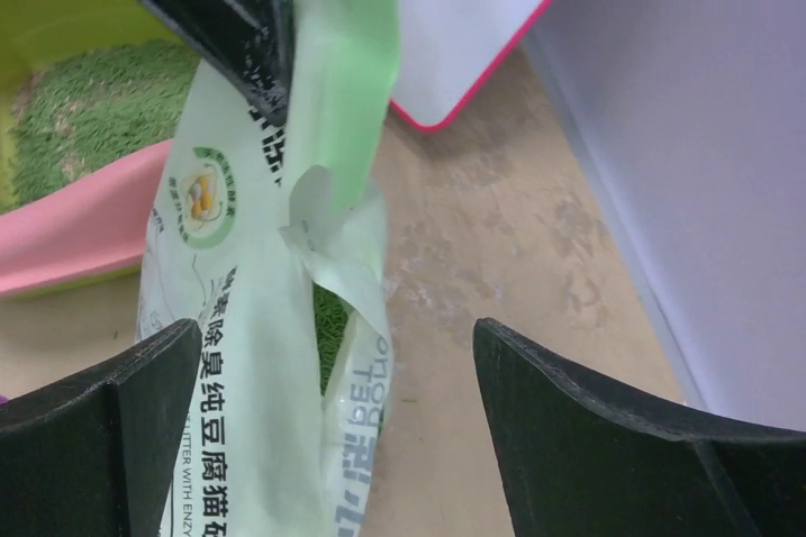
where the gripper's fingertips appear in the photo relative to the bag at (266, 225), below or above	below
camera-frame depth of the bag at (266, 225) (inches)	8.0
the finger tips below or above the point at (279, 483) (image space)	above
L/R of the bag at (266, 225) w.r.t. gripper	left
